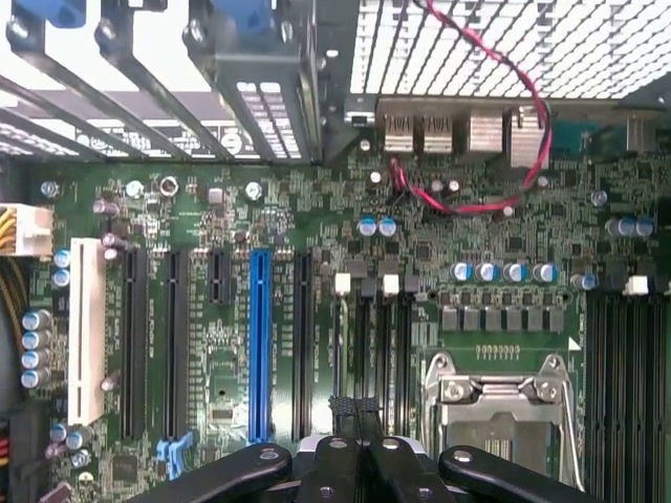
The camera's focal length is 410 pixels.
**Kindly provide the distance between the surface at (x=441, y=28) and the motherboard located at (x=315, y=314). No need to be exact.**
Around 0.13 metres.

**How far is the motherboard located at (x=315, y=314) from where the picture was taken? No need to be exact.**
Around 0.20 metres.

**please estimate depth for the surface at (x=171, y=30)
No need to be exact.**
Around 0.09 metres.

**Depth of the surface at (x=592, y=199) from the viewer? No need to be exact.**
Around 0.20 metres.

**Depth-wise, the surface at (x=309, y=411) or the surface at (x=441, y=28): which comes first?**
The surface at (x=441, y=28).

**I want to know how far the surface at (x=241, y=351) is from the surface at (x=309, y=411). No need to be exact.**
Around 0.04 metres.

